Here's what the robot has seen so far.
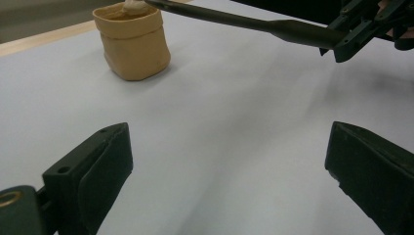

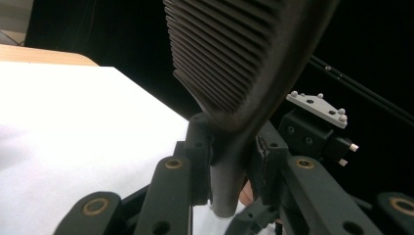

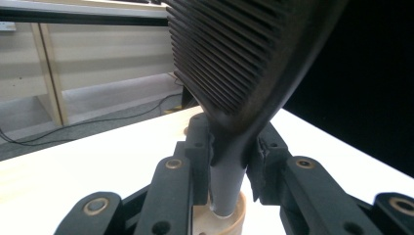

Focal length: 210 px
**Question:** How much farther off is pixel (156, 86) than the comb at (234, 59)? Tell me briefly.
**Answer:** Pixel (156, 86) sits 68.6 inches further back.

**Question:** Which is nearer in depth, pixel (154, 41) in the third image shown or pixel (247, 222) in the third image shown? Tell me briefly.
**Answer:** Pixel (247, 222) in the third image shown, by the look of it.

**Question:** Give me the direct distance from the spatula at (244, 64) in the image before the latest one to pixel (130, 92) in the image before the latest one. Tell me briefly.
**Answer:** Somewhere around 17.9 inches.

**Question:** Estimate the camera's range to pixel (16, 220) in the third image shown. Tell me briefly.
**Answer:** It's roughly 8.7 inches from the lens.

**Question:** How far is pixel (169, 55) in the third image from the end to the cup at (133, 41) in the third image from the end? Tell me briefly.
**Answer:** That's roughly 2.5 inches.

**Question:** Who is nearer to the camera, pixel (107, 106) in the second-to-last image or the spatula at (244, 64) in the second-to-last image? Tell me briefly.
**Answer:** Closer: the spatula at (244, 64) in the second-to-last image

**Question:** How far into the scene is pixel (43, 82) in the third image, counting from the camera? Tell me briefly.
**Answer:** It's about 44.7 inches away.

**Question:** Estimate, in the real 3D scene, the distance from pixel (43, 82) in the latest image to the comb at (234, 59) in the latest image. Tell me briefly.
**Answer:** About 55.4 inches.

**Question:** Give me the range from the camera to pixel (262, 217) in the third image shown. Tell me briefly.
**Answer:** Maybe 10.8 inches.

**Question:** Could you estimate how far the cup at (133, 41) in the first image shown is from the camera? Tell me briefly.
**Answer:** Estimated at 9.4 inches.

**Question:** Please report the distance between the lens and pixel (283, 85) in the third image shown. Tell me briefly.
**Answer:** Approximately 2.3 inches.

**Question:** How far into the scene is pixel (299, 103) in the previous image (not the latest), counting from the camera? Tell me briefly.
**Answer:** I'd say 7.8 inches.

